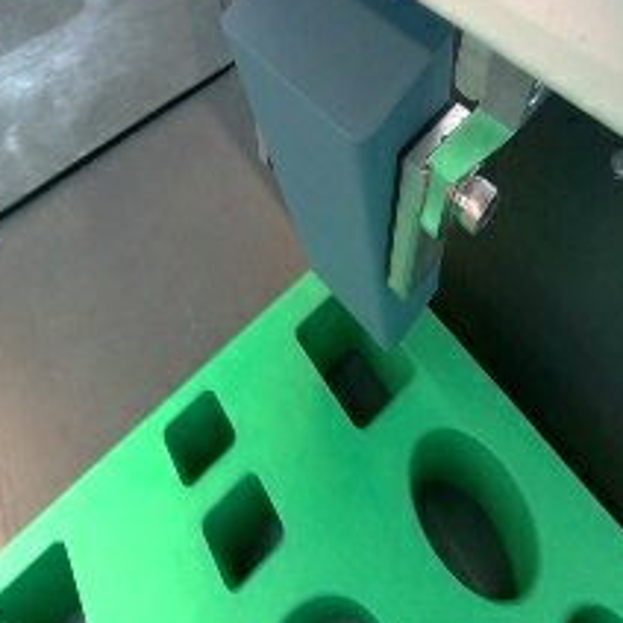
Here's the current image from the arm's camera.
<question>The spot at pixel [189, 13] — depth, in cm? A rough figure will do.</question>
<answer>40 cm</answer>
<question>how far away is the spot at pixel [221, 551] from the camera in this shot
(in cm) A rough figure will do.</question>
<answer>21 cm</answer>
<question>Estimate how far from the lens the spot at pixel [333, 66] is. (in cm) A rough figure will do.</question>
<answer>10 cm</answer>
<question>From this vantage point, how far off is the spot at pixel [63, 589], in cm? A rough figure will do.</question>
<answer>22 cm</answer>
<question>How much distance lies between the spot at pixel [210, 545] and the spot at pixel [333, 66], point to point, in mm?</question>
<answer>152 mm</answer>
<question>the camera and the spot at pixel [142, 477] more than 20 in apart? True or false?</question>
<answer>False</answer>
